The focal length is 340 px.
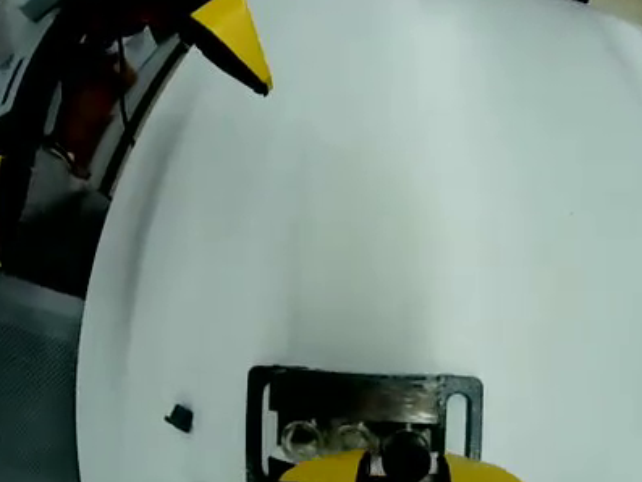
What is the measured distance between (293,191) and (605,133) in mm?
269

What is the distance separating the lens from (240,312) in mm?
215

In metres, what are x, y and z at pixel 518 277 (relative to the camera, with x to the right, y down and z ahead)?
(0.120, 0.020, 0.186)

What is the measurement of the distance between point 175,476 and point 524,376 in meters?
0.24

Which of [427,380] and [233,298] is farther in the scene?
[233,298]

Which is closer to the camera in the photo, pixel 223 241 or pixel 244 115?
pixel 223 241

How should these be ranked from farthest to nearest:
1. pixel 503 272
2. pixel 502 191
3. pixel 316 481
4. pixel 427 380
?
pixel 502 191 > pixel 503 272 > pixel 427 380 > pixel 316 481

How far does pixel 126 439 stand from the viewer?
198mm

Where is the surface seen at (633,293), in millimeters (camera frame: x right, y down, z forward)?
(210, 29, 161)

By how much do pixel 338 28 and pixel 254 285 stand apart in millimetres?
283

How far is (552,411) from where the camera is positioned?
14.9cm

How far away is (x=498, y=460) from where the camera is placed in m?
0.15

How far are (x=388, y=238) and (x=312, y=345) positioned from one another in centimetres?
8.1

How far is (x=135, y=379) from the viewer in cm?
21.4

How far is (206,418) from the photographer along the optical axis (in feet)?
0.63

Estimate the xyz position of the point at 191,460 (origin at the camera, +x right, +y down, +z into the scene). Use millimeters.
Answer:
(-94, 137, 183)

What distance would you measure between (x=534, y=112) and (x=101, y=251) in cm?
39.2

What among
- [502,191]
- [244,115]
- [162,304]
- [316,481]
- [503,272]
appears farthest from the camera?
[244,115]

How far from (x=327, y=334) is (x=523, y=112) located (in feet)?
0.76

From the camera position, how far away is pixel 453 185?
0.720ft

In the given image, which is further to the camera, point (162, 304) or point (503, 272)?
point (162, 304)

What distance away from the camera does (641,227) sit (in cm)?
17.7

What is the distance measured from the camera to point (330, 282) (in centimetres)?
21.0
